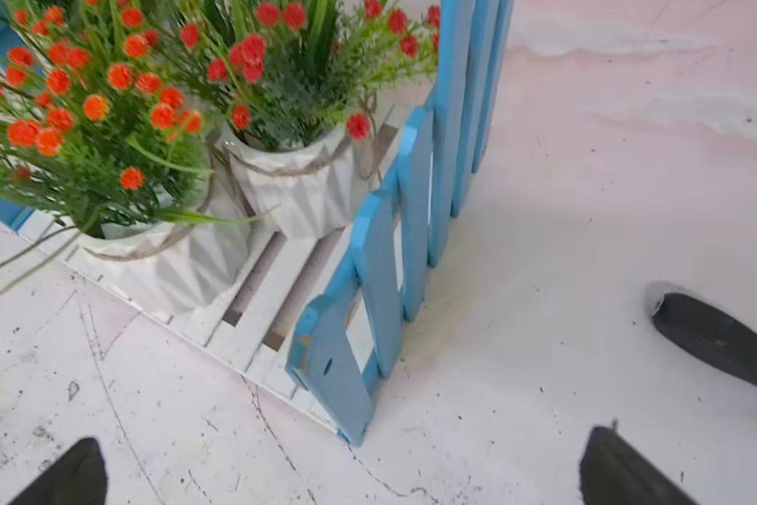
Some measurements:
- In this wrist-cam shot, is the black-handled screwdriver right of the fingers? Yes or no?
- yes
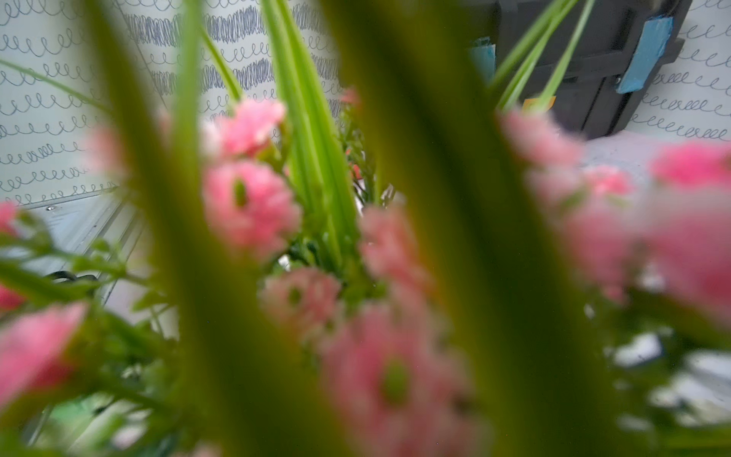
- In this wrist-cam shot, is the black toolbox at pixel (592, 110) right of the fingers? Yes or no?
- yes
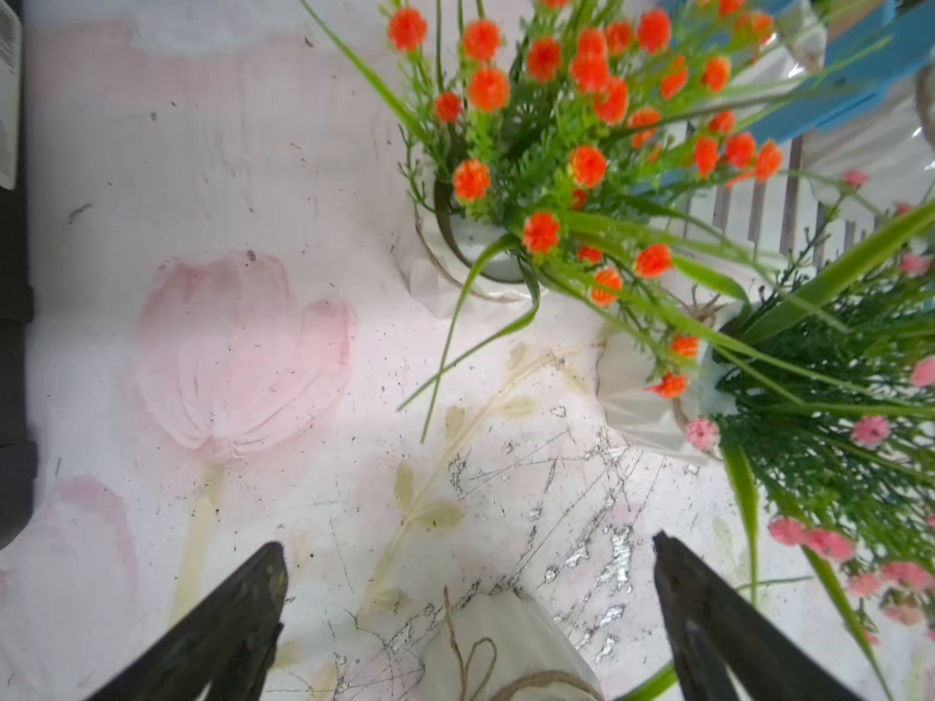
- In this wrist-cam shot, is the white sticker right of the fingers? Yes or no?
- no
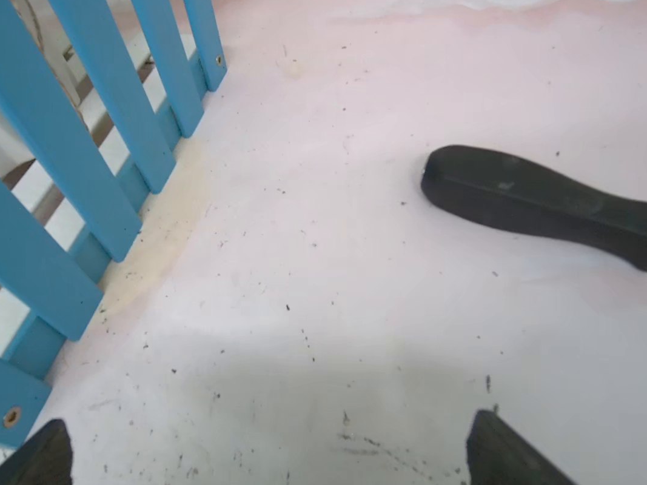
- In this wrist-cam shot, is the black-handled screwdriver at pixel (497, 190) right of the fingers? Yes or no?
- yes
